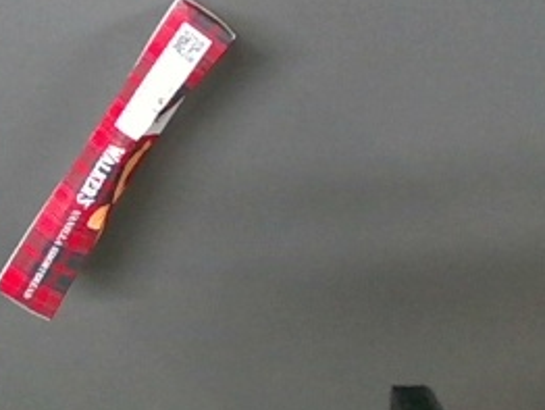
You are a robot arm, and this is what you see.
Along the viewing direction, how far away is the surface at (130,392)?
Approx. 61.1 cm
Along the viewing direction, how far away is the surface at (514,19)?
Approx. 56.7 cm
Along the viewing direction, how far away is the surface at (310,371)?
Approx. 62.0 cm
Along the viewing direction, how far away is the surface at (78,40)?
Approx. 54.2 cm
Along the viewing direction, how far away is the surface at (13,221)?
Approx. 57.3 cm
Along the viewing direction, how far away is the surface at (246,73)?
Approx. 55.7 cm
